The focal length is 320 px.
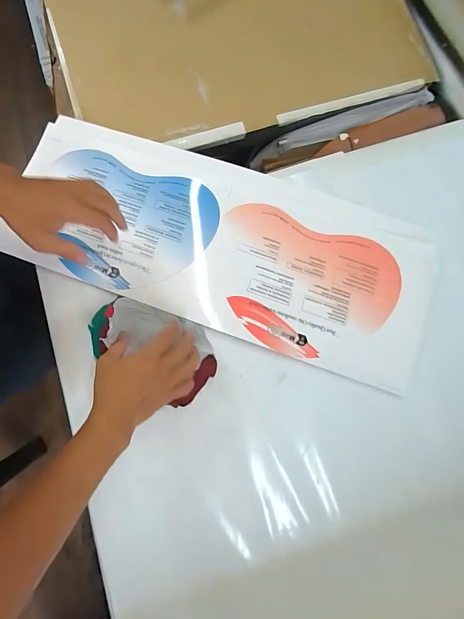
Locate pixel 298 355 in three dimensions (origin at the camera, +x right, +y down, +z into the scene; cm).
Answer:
(9.3, 5.6, 54.9)

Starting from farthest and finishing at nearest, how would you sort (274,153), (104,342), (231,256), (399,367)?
1. (274,153)
2. (399,367)
3. (231,256)
4. (104,342)

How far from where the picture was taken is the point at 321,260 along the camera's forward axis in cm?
55.8

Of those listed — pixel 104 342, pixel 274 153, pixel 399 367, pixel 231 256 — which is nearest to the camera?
pixel 104 342

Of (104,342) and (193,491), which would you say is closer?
(104,342)

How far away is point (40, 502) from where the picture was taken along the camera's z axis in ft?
1.07

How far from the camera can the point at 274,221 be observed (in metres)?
0.54

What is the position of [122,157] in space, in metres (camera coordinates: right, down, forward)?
(-0.193, -0.270, 0.499)

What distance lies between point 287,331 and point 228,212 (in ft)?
0.69

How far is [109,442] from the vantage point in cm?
38.2

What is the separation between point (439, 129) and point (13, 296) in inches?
32.41

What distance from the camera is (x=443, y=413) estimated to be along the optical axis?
602 millimetres

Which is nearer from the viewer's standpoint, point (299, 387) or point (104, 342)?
point (104, 342)

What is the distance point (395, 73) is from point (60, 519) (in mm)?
858

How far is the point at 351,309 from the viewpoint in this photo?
1.854ft

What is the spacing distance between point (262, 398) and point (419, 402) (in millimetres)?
239

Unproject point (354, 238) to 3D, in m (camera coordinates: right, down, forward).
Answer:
(0.196, -0.132, 0.569)

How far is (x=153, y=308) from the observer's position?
1.643ft

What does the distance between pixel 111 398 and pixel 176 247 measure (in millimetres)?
240

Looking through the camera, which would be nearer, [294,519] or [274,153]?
[294,519]

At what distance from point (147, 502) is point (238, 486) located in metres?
0.14

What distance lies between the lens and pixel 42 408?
3.557ft

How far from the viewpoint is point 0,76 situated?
4.190 ft
